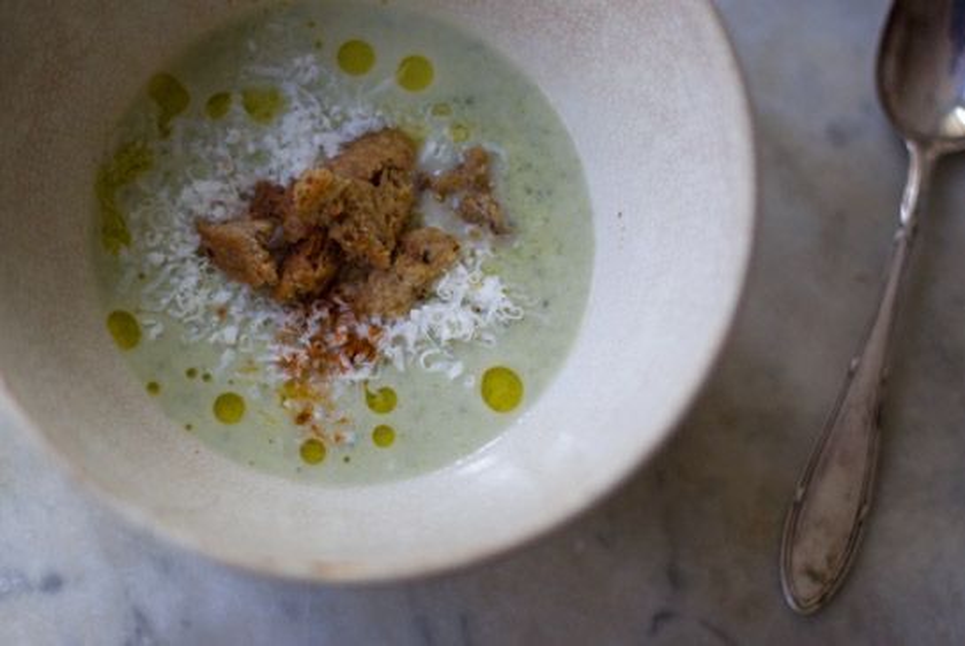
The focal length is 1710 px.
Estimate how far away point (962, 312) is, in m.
0.467
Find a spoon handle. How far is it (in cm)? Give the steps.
Pixel: (849, 441)
Edges: (802, 611), (926, 154)
Apparent size = sqrt((926 - 802)^2 + (611 - 154)^2) = 474 px
Actual size ≈ 12.5 cm
Distance from the camera = focal length * actual size / apparent size = 1710 * 12.5 / 474 = 45.1 cm
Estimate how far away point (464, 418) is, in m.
0.457
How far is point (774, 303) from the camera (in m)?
0.466
